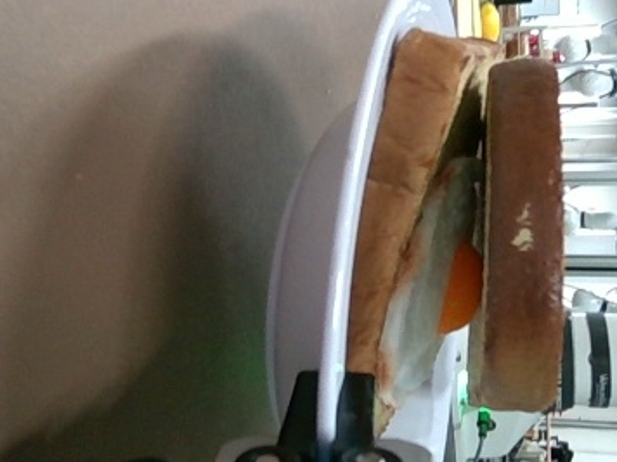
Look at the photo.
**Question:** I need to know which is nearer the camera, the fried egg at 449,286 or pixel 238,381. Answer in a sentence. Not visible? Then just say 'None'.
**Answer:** In this photo, of the fried egg at 449,286 and pixel 238,381, the one closer to the camera is the fried egg at 449,286.

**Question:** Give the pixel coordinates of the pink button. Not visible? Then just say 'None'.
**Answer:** None

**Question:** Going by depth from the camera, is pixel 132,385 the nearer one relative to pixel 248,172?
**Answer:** Yes.

